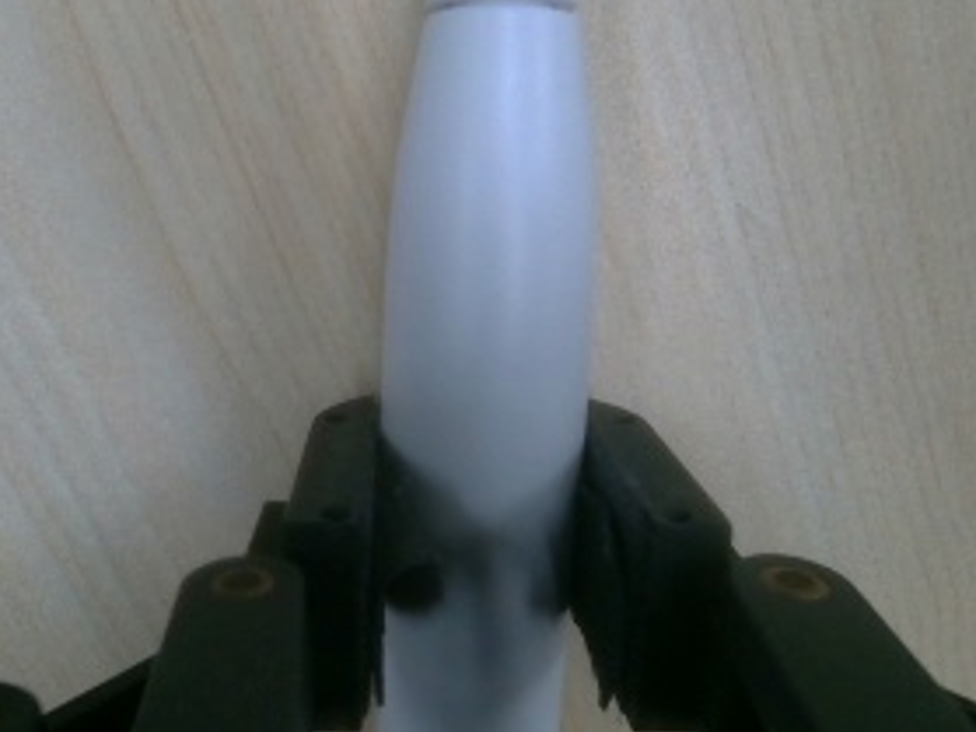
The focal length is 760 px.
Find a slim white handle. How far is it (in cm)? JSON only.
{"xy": [491, 253], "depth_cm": 7.9}
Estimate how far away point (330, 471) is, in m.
0.081
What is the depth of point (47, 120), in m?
0.101
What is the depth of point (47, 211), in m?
0.105
